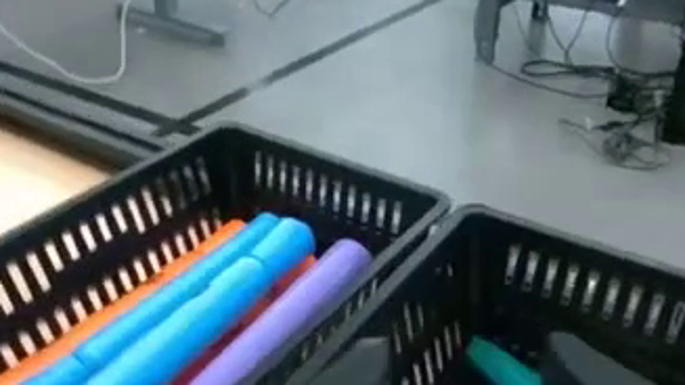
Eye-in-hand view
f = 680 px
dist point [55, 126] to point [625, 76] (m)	2.26
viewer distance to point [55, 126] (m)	0.39
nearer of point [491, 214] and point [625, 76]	point [491, 214]
